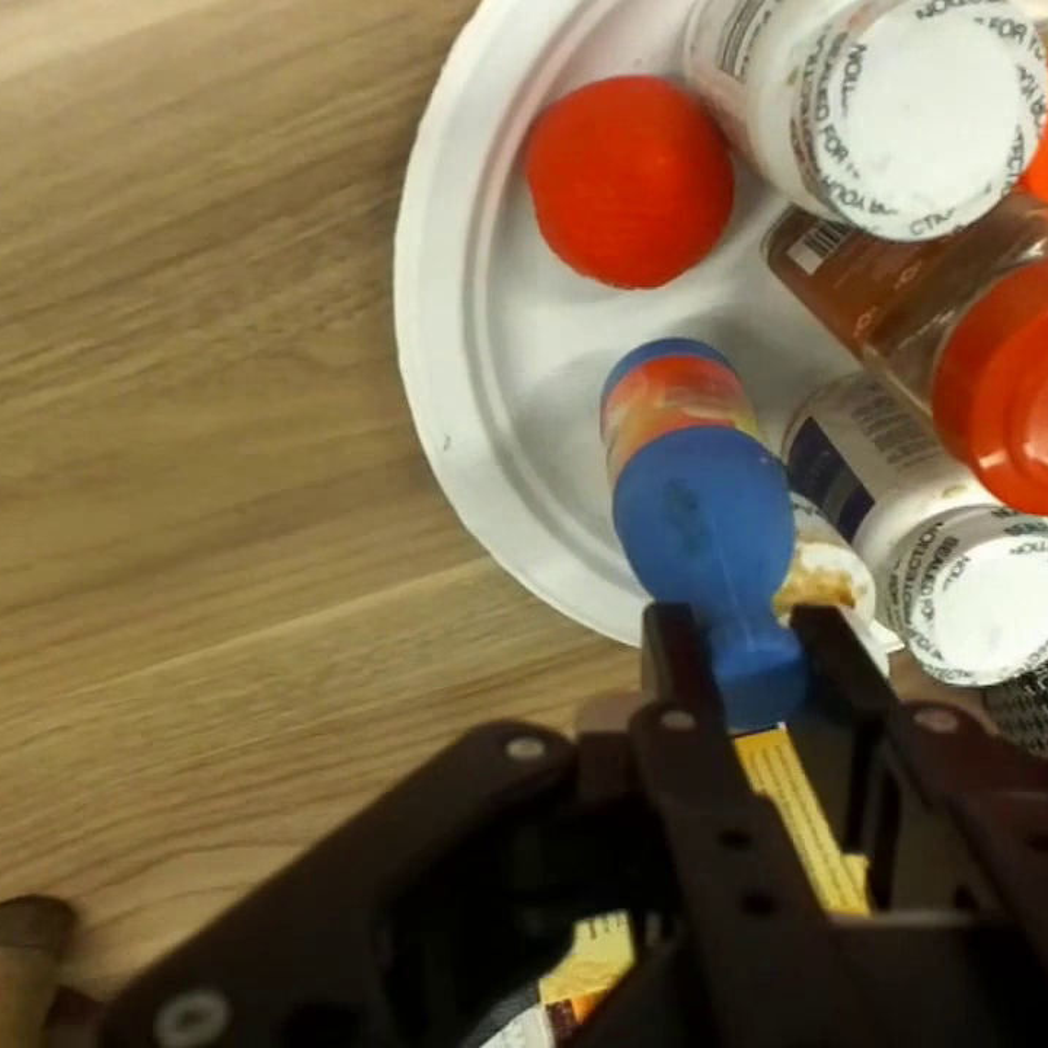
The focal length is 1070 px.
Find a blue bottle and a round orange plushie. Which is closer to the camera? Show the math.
Blue bottle: pixel (700, 482), depth ≈ 18.8 cm
Round orange plushie: pixel (629, 172), depth ≈ 21.1 cm
Comparison: 18.8 < 21.1
Answer: blue bottle
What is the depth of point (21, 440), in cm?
27.2
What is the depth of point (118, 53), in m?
0.230
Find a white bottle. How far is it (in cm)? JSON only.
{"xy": [978, 569], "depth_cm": 22.2}
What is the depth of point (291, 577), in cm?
30.2
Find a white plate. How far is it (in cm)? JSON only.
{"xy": [513, 332], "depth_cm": 26.5}
